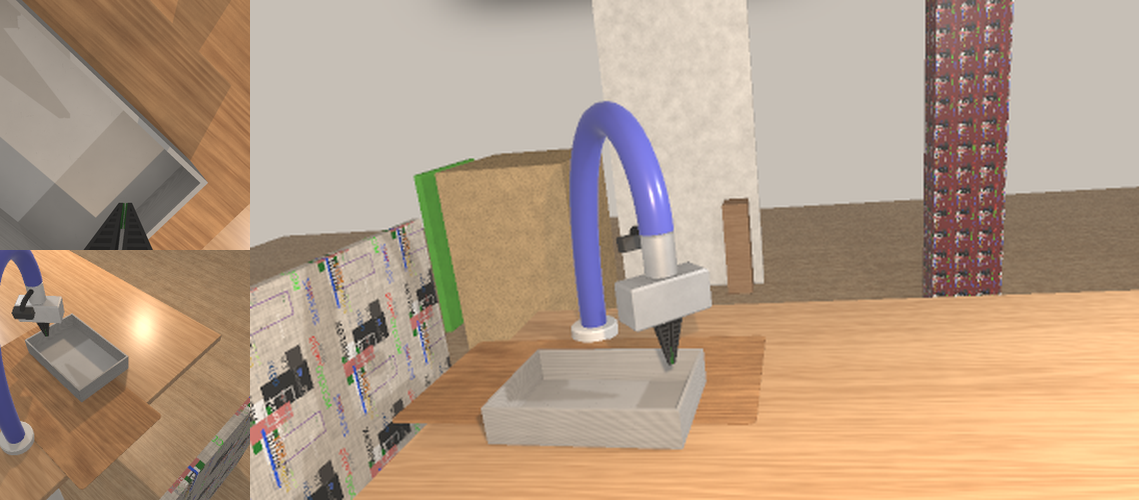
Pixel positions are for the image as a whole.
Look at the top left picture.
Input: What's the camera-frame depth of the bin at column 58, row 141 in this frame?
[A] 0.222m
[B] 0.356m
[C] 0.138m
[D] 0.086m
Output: [A] 0.222m
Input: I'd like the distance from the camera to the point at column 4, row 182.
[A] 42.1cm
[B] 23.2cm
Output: [B] 23.2cm
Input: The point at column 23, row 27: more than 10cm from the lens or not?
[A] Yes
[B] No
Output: [A] Yes
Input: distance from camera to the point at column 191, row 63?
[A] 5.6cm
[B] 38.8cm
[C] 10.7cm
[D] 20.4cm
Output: [D] 20.4cm
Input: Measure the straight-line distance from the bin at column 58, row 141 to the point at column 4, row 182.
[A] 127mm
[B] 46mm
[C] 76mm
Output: [C] 76mm
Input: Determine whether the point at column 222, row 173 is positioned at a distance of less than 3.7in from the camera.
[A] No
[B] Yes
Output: [A] No
